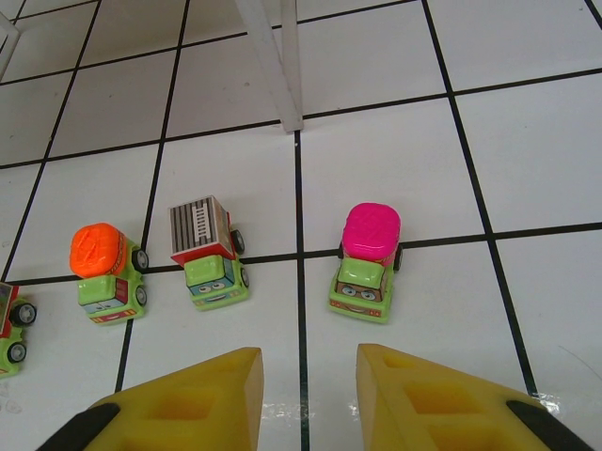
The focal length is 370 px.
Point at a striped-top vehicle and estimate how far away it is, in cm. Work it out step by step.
Pixel: (208, 246)
Opposite edges: (192, 201), (225, 305)
Size in pixels = √((225 − 192)² + (305 − 201)²) = 109 px
Actual size ≈ 5.7 cm
Depth = focal length × actual size / size in pixels = 370 × 5.7 / 109 = 19.3 cm
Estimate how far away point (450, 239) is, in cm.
19.5
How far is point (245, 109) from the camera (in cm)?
26.5
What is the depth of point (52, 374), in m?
0.21
